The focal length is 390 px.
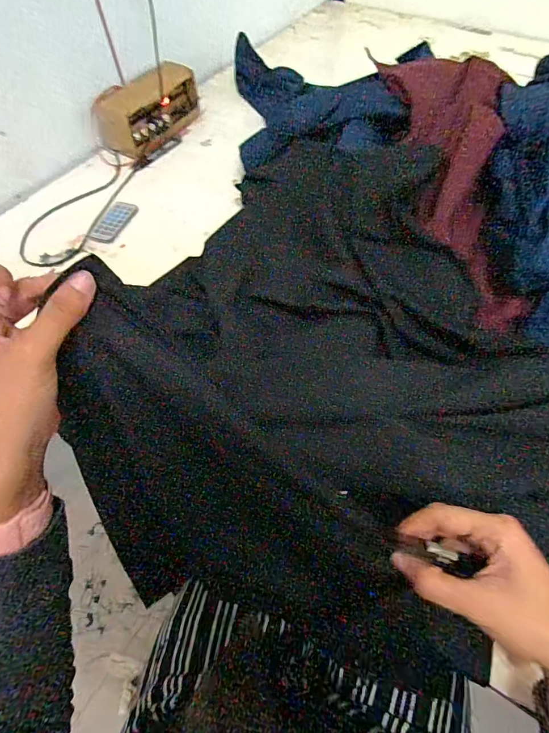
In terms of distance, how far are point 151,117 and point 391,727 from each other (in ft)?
2.994

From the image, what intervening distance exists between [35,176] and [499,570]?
2.585ft

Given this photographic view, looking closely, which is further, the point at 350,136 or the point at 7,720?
the point at 350,136

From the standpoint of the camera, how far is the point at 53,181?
0.652 meters

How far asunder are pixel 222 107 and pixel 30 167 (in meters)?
0.375

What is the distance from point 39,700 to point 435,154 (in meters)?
0.665

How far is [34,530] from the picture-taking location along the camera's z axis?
25.5 centimetres

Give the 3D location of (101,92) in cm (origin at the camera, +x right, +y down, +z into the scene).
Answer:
(-28.4, -44.9, 63.5)

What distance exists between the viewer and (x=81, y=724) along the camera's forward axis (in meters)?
0.880

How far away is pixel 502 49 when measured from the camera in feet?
2.843

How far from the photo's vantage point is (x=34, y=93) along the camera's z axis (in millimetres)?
558

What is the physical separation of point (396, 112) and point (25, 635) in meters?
0.674

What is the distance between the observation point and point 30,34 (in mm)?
515

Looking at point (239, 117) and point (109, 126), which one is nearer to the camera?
point (109, 126)

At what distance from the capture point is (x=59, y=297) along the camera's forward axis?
0.767 ft

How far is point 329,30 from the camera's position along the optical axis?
36.33 inches

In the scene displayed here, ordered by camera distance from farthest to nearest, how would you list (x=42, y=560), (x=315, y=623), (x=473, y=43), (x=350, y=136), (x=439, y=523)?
(x=473, y=43), (x=350, y=136), (x=315, y=623), (x=42, y=560), (x=439, y=523)

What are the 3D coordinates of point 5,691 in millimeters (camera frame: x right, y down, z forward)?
(-201, 243, 290)

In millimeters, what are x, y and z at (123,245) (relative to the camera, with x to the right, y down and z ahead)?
(-224, -179, 575)

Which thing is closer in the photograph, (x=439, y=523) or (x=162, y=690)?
(x=439, y=523)

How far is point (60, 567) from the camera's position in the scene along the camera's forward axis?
0.321 metres

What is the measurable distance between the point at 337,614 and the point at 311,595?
37 millimetres

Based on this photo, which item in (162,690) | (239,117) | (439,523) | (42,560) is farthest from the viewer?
(239,117)
